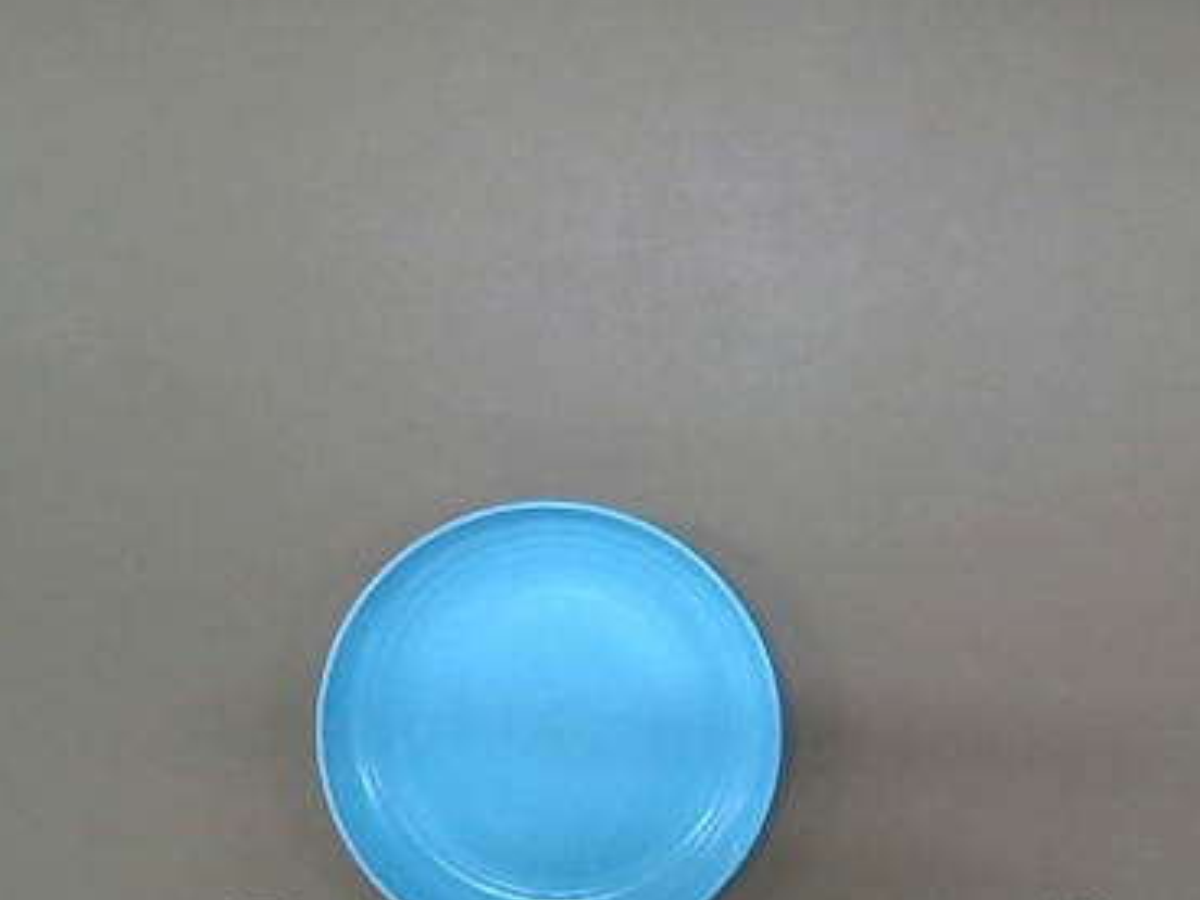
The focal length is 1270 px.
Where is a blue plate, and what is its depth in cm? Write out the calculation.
Location: (546, 696)
Opposite edges: (317, 732), (780, 732)
Size in pixels = 780 − 317 = 463 px
Physical size ≈ 20.0 cm
Depth = focal length × physical size ÷ size in pixels = 1270 × 20.0 ÷ 463 = 54.9 cm
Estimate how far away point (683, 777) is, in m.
0.556
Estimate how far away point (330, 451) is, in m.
0.558
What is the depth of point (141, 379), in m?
0.557
